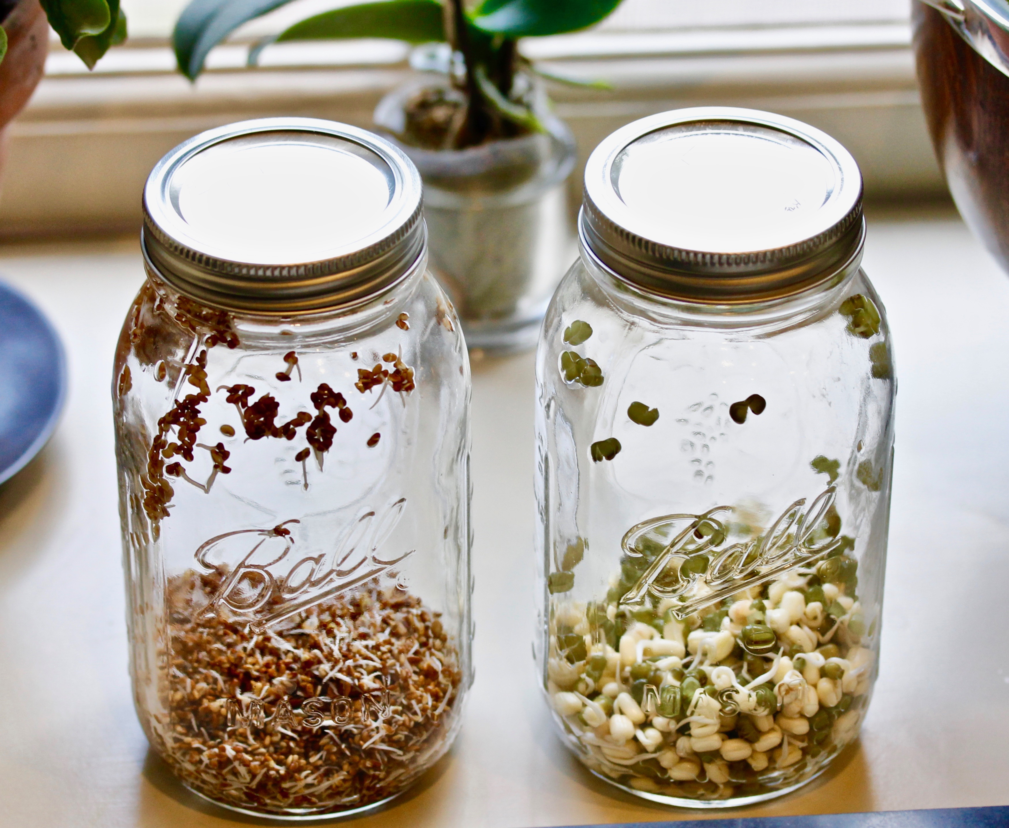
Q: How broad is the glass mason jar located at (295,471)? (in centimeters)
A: Around 9.4 centimeters.
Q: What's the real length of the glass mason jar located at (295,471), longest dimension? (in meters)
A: Around 0.190 meters.
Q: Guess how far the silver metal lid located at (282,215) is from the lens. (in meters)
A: Around 0.486 meters.
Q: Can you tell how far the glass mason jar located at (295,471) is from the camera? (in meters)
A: Around 0.544 meters.
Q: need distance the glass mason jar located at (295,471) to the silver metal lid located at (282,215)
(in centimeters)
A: Around 8.8 centimeters.
